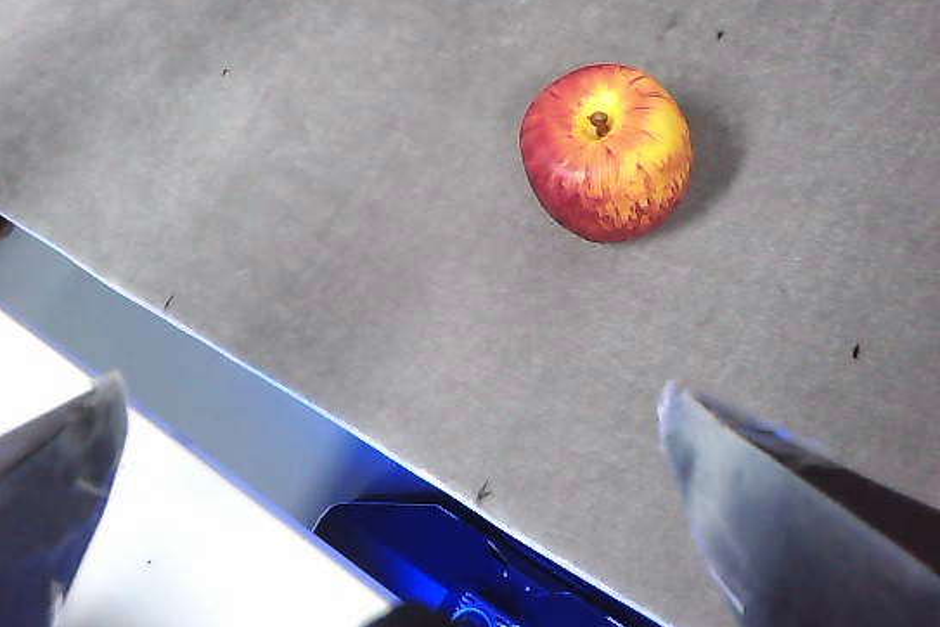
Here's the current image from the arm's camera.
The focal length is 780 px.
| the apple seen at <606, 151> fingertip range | 8.2 inches |
